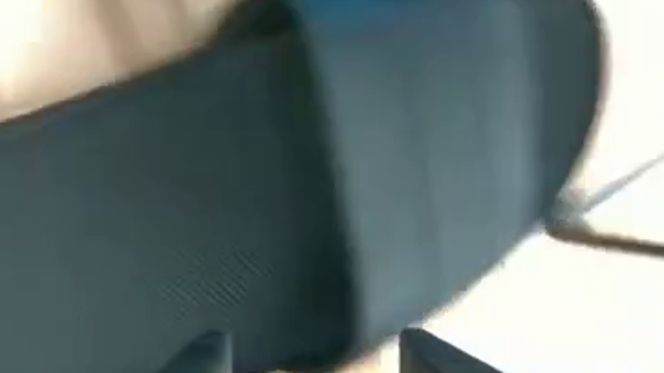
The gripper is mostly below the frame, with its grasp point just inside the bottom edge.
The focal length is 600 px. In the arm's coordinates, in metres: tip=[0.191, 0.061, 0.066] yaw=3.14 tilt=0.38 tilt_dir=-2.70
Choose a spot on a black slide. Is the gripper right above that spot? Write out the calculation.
Black slide: pixel (269, 196)
Spot straight below the gripper: (230, 276)
Offset right in the picture ~ 0.011 m
Offset up in the picture ~ 0.022 m
Picture right, in the arm's axes = (cos(yaw), sin(yaw)) = (cos(3.14), sin(3.14)) = (-1.000, 0.002)
Picture up, in the arm's axes = (-sin(yaw), cos(yaw)) = (-0.002, -1.000)
Move = offset right * picture right + offset up * picture up = 0.011 * (-1.000, 0.002) + 0.022 * (-0.002, -1.000) = (-0.011, -0.022) m
Goal = tip + move = (0.191, 0.061) + (-0.011, -0.022) = (0.180, 0.039) m
Length of the move = sqrt((-0.011)**2 + (-0.022)**2) = 0.025 m
Lined up (within 0.02 m)? 0.025 >= 0.02, so no
